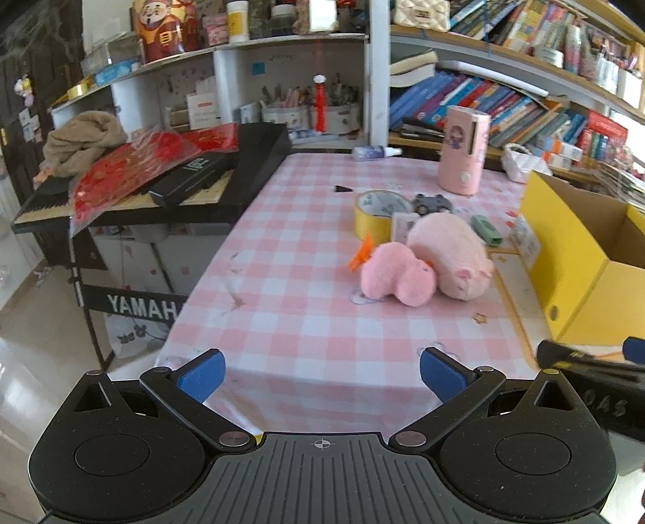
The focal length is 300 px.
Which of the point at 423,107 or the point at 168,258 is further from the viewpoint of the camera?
the point at 168,258

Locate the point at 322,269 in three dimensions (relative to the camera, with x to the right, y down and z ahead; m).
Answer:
(-0.002, -0.011, 0.362)

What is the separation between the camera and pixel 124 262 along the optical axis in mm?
1109

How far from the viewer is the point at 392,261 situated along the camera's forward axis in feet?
0.977

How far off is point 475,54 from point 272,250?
2.449ft

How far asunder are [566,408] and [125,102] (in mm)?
1167

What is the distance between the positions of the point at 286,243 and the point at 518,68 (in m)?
0.839

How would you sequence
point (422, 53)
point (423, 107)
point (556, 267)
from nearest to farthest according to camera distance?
point (556, 267) < point (422, 53) < point (423, 107)

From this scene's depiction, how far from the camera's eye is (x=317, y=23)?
45.0 centimetres

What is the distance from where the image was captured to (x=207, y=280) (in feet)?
1.150

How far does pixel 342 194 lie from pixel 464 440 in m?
0.491

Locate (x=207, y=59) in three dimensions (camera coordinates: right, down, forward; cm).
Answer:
(-40.4, -75.5, 78.0)

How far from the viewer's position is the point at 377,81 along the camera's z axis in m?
0.566

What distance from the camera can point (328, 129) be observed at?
80.0 cm

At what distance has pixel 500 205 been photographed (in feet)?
1.635

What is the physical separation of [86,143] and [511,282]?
44.21 inches

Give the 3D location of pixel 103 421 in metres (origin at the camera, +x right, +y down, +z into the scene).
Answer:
(-0.056, 0.037, 0.055)

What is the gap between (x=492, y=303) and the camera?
0.310 meters

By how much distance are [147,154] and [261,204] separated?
0.396 meters

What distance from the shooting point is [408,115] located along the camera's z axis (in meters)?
0.681

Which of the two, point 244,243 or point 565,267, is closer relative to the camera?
point 565,267

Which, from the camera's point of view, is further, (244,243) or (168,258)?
(168,258)

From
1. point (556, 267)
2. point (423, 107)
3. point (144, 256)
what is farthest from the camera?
point (144, 256)
